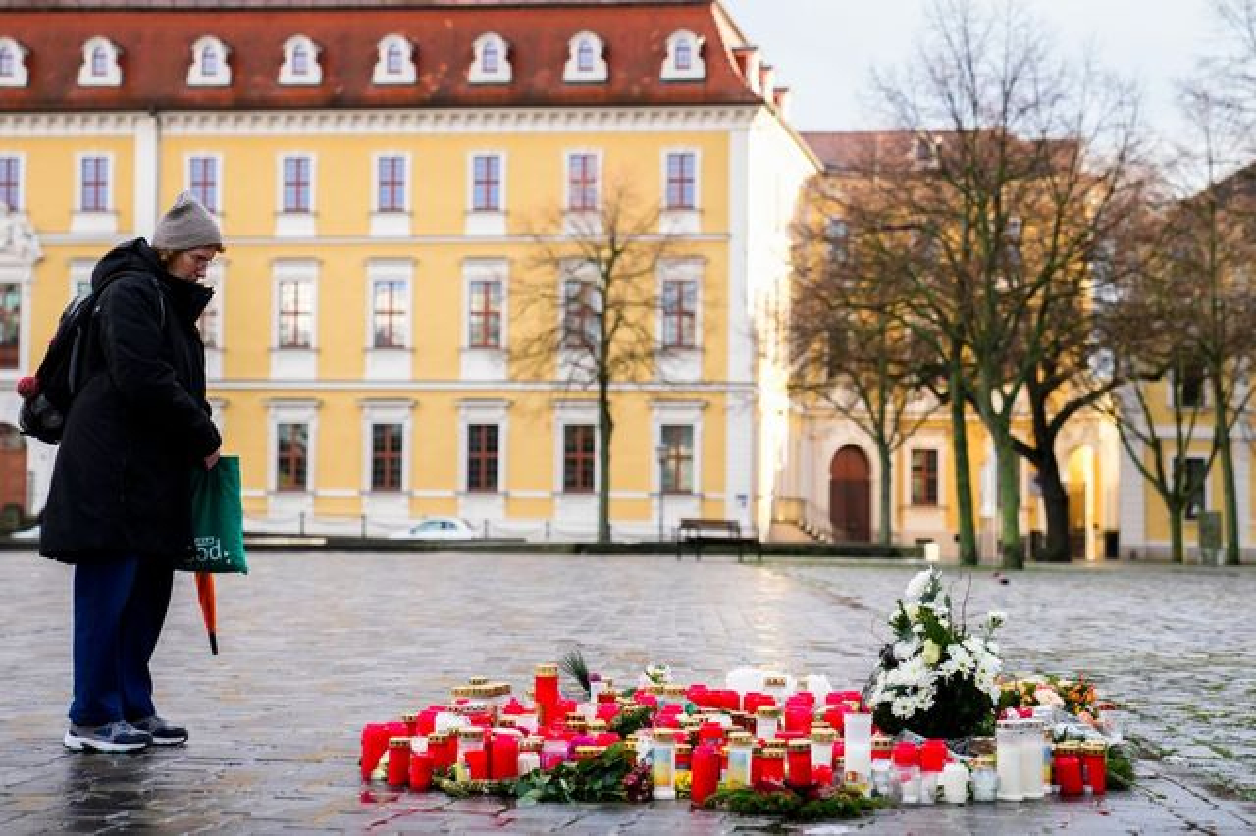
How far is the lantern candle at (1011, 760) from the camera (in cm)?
712.9
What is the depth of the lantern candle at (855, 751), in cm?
714.8
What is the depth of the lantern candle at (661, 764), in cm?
709.0
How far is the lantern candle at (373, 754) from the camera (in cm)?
757.8
